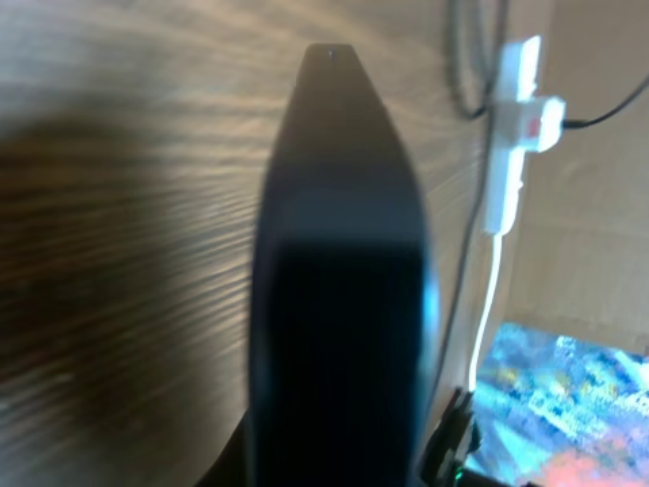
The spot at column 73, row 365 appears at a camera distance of 9.6 cm.
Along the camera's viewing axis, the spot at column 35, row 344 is 8.8 cm out.
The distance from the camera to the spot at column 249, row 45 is 13.0 cm.
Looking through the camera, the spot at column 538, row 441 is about 7.7 cm away.
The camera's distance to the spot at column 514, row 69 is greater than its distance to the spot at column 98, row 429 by 37.3 cm.
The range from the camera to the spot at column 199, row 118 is 11.8 cm.
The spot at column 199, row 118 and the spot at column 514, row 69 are 41.4 cm apart.
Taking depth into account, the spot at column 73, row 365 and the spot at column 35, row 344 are 1.1 cm apart.
